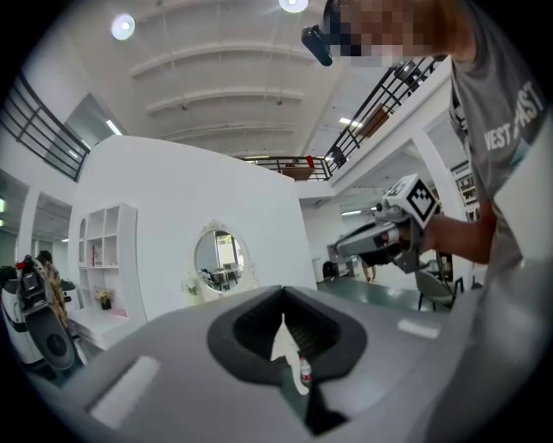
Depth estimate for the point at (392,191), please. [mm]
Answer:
Somewhere near 212 mm.
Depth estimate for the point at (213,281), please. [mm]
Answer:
Somewhere near 1122 mm.
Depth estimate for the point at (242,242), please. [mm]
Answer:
Somewhere near 1226 mm.
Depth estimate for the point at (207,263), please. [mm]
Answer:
Somewhere near 1150 mm.
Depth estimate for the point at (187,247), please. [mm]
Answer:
Somewhere near 1114 mm.
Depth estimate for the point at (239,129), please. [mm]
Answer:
Somewhere near 4778 mm.
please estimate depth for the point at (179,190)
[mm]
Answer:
Close to 1239 mm.
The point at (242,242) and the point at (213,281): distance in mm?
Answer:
Roughly 479 mm.
